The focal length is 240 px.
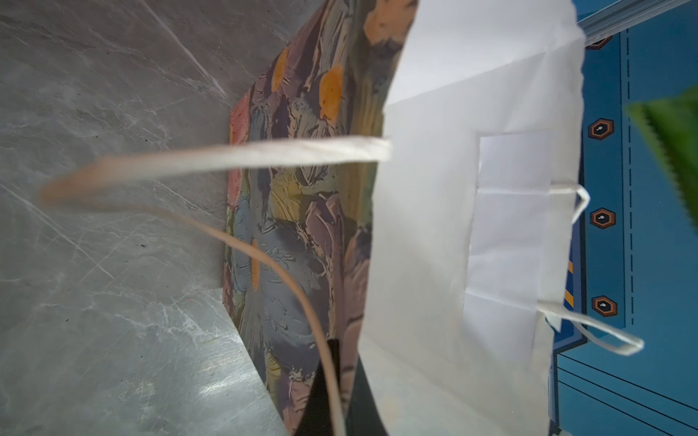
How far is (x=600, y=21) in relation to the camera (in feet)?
1.800

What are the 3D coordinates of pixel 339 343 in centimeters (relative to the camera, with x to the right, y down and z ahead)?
(-0.1, 4.4, 8.9)

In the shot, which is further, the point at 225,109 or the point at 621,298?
the point at 621,298

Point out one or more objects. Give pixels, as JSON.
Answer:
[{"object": "twisted cord handle", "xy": [264, 151]}]

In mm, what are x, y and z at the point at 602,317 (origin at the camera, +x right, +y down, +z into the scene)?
(633, 235, 591)

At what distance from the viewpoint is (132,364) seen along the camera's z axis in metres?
0.265

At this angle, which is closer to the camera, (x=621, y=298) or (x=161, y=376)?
(x=161, y=376)

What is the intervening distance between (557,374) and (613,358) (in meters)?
0.140

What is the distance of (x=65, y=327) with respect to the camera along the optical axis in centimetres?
24.1

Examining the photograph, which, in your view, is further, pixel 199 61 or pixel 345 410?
pixel 199 61

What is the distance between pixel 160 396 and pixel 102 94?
313mm

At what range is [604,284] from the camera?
0.585m

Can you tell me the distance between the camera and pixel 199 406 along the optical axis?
0.294 m

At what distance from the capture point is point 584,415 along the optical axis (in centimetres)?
63.3

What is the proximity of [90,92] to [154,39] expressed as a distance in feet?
0.276

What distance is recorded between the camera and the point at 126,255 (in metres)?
0.262

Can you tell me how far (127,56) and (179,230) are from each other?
0.183m

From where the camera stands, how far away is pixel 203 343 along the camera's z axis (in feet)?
0.968
